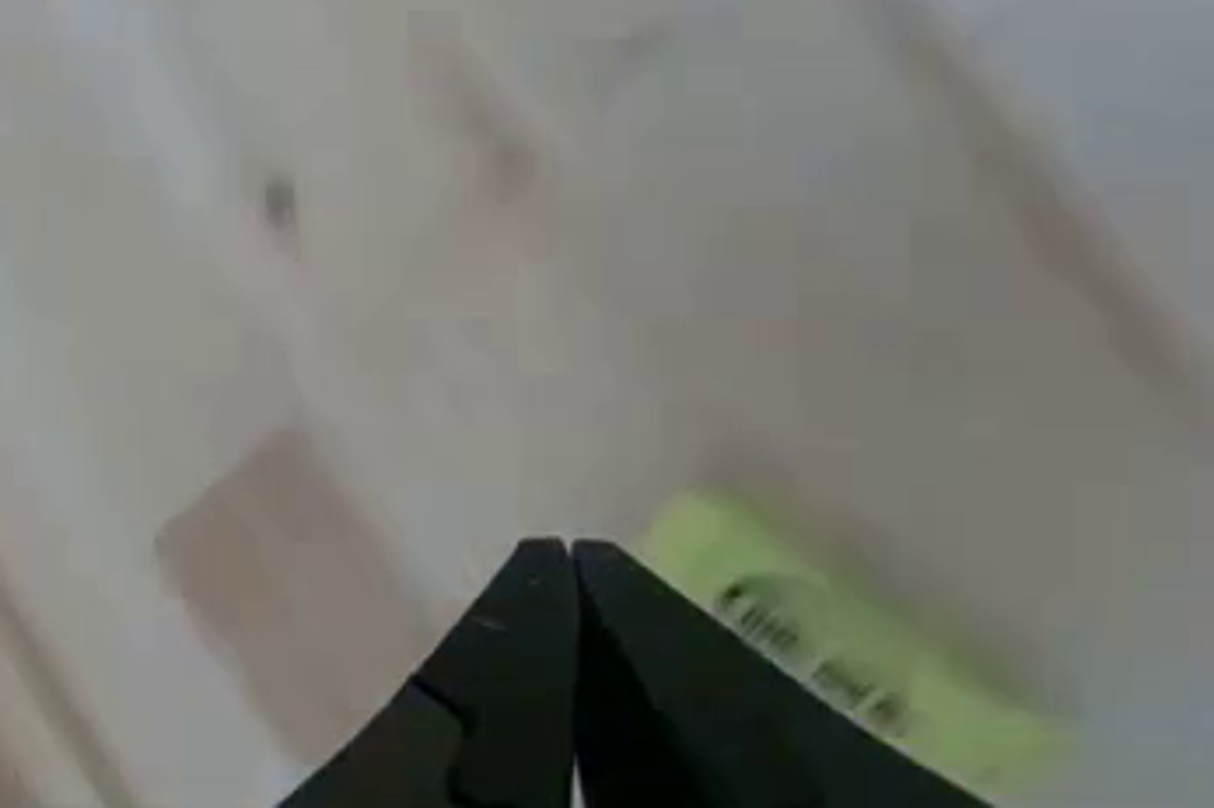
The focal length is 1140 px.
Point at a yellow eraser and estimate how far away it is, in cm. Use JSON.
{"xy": [799, 610], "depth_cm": 13.6}
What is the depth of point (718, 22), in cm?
12.8
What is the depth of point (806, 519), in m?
0.134
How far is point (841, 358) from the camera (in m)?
0.129
